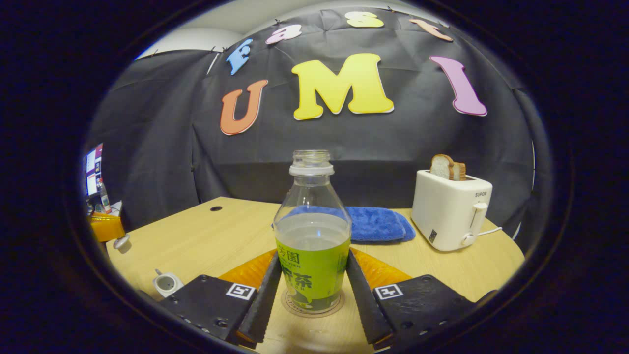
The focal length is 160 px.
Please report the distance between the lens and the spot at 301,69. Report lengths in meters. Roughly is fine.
0.50
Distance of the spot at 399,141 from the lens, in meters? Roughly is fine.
0.42
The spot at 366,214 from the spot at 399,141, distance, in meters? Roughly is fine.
0.27
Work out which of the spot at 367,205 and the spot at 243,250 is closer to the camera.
spot at 243,250
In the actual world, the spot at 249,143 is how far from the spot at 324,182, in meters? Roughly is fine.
0.65
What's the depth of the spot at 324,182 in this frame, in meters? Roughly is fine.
0.11
